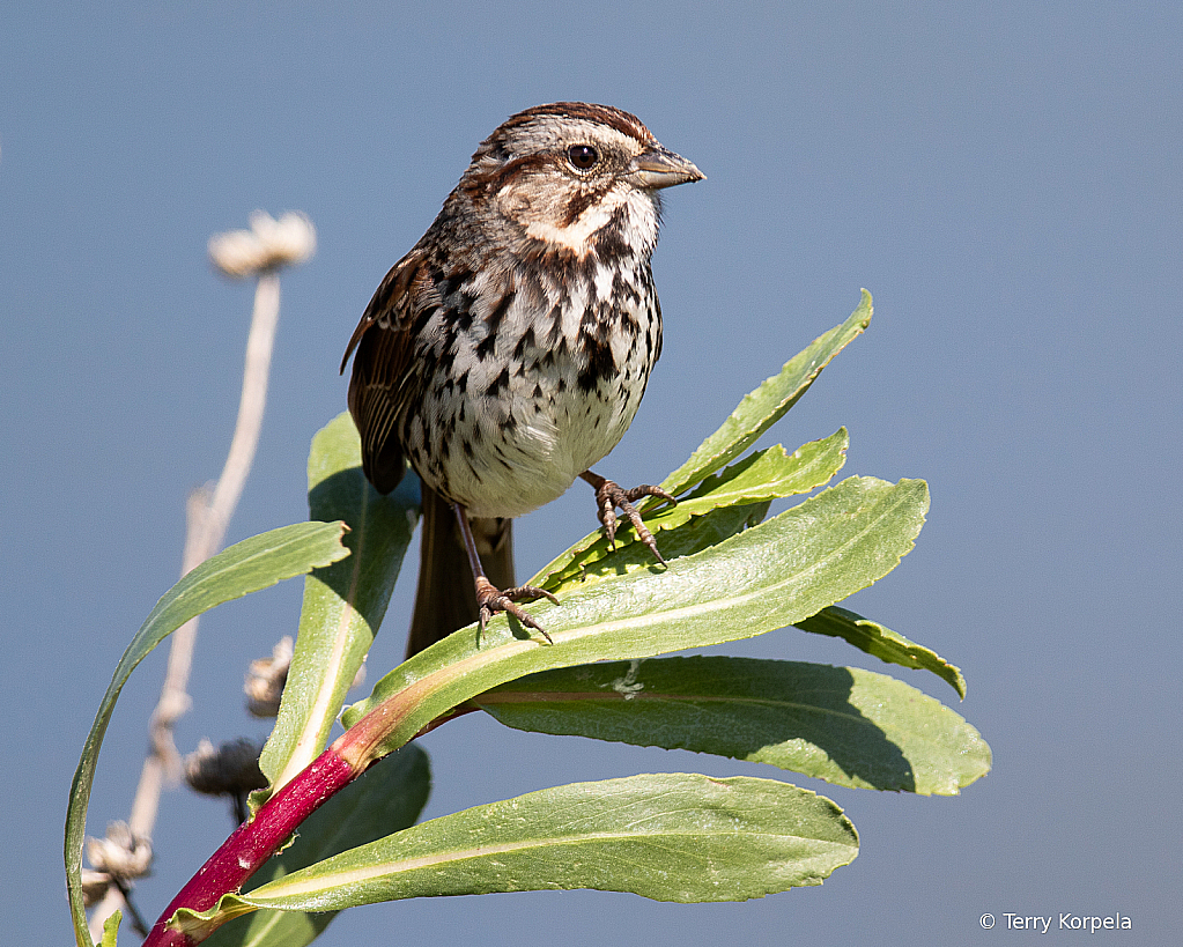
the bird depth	10.4 in
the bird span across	1.8 in
